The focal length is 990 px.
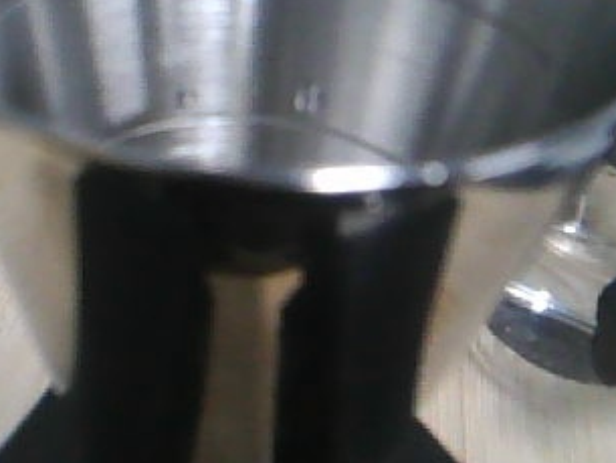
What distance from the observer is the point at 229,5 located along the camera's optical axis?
0.390ft

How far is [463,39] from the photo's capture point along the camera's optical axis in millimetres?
114

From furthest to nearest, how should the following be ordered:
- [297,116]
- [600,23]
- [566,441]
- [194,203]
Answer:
[566,441]
[297,116]
[600,23]
[194,203]

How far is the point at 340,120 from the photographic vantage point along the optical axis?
4.90 inches

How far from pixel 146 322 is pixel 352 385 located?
14 mm

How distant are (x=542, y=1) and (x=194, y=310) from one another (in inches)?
2.43

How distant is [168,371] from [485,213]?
0.023 metres

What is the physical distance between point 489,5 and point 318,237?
63 millimetres

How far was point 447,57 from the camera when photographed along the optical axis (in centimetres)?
11.6

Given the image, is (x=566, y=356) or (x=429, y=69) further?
(x=566, y=356)

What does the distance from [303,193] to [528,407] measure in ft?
0.578

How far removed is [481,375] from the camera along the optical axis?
224 mm

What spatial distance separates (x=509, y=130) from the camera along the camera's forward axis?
0.109 m

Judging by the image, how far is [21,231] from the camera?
0.213 feet

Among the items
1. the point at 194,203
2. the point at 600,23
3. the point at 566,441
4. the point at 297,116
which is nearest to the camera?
the point at 194,203

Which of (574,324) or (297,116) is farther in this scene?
(574,324)

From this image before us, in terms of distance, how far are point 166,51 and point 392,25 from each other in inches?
1.08

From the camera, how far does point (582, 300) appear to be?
0.731ft

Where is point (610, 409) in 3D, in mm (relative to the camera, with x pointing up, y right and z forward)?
(-37, 63, 225)

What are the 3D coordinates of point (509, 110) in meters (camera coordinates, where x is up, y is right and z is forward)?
(0.013, 0.022, 0.109)

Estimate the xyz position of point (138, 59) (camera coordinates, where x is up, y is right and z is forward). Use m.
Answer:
(0.021, -0.020, 0.117)

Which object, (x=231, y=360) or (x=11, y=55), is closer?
(x=231, y=360)

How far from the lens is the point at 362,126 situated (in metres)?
0.124
